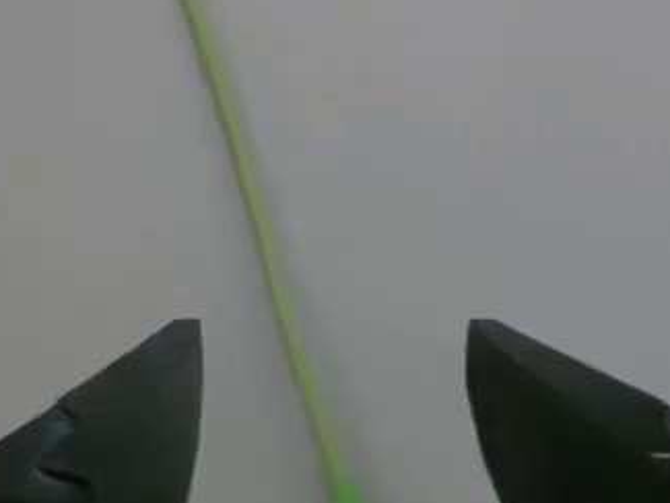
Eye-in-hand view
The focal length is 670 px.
Q1. From the camera, how far is pixel (415,448)? Give it in inches.
A1. 8.6 inches

Q2. I want to know how far pixel (409,176) is from the camera. Give it in inches.
A2. 9.3 inches

Q3. How far is pixel (522,163) away from pixel (380,3)? Give it in inches.
A3. 3.1 inches

Q4. depth from camera for pixel (522,163)
Give it in inches.
A4. 9.6 inches

Q5. Tell me how far into the scene pixel (178,62) sits, measured from the camera. Give it in inches.
A5. 8.9 inches

Q6. In this image, is pixel (543,269) over 20 inches away from the camera?
A6. No

Q7. Quick one: depth of pixel (380,3)? Give it in inches.
A7. 9.6 inches

Q8. What is the depth value of pixel (324,180)? Give it in inches.
A8. 9.0 inches

